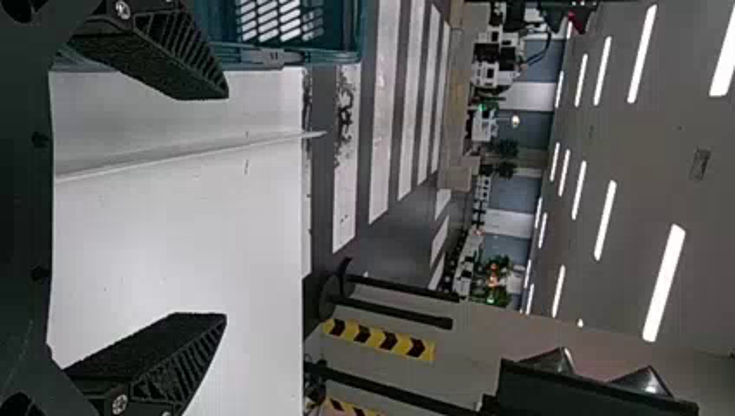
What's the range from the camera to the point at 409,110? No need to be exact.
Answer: approximately 164 inches
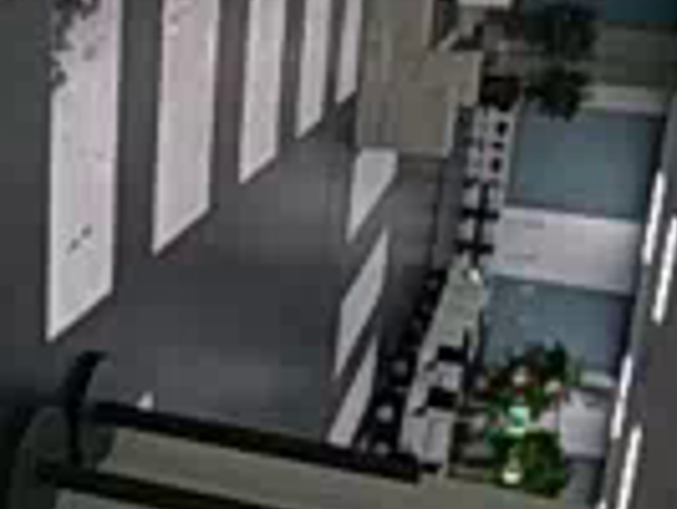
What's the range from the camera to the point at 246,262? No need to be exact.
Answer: approximately 179 inches
